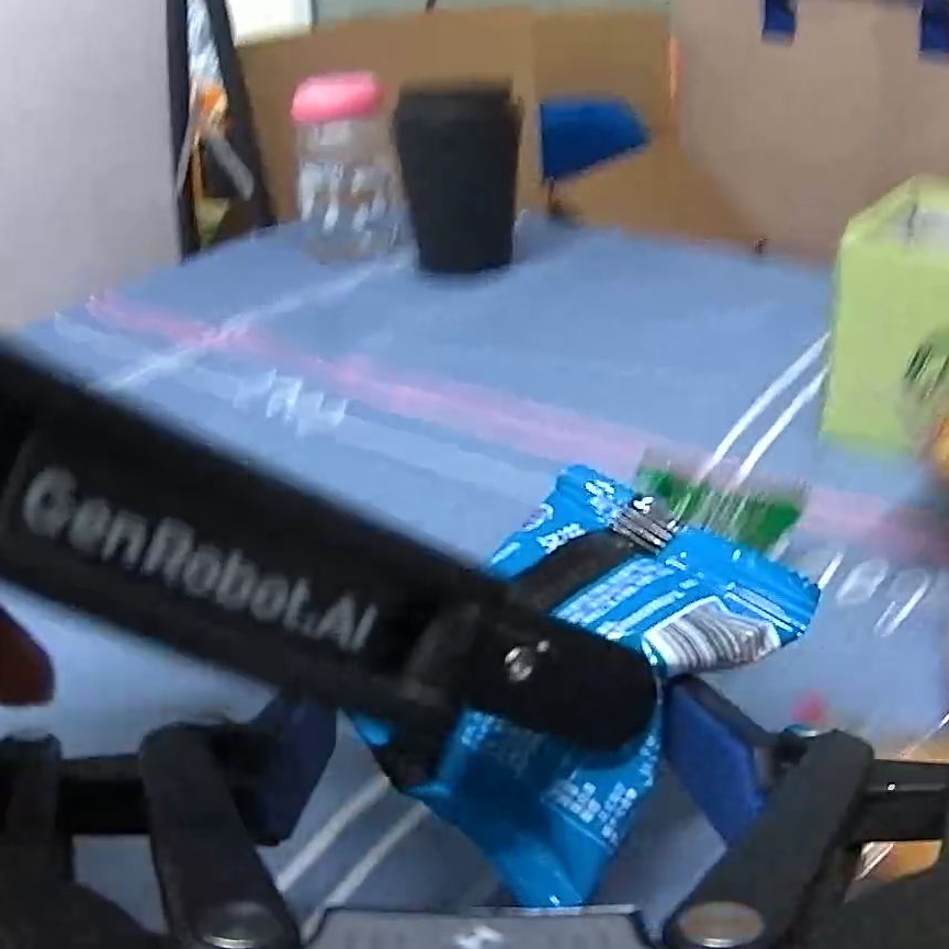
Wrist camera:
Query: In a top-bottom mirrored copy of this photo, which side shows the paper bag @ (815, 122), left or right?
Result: Right
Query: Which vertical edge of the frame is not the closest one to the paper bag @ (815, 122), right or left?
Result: Left
